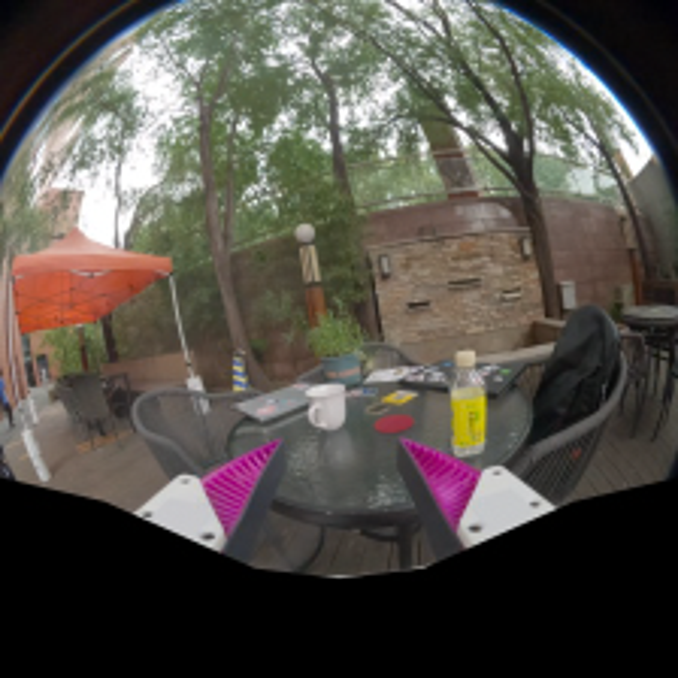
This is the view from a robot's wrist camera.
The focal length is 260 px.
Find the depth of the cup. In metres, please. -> 0.55
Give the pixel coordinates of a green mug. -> Not found.
